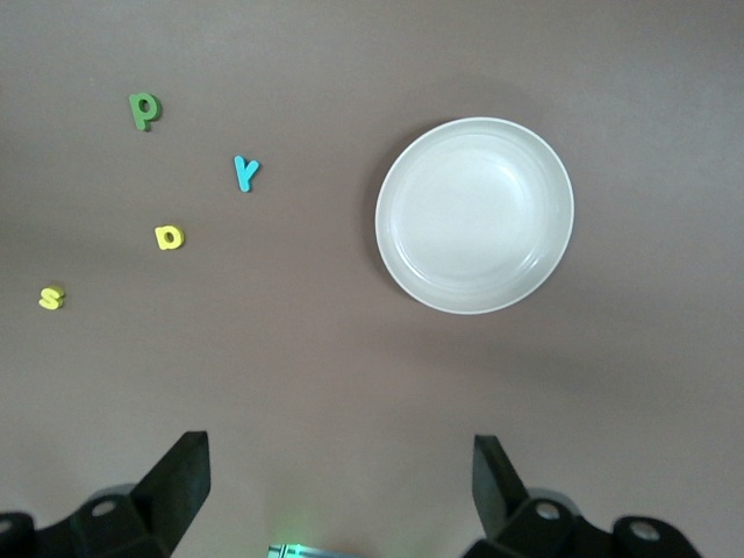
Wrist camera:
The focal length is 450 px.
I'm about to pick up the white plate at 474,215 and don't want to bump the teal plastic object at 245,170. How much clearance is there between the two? 4.8 inches
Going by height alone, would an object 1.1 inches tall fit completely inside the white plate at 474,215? No
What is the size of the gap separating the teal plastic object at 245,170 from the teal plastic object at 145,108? 3.1 inches
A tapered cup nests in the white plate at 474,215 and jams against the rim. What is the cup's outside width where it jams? 7.4 inches
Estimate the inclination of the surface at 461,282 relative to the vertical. 77 degrees
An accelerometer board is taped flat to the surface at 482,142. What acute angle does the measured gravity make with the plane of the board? 74 degrees
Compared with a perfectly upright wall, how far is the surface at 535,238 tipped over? 71 degrees
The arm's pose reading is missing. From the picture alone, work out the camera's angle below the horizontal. 72 degrees
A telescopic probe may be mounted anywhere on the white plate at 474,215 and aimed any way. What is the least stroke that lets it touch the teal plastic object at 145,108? 8.8 inches
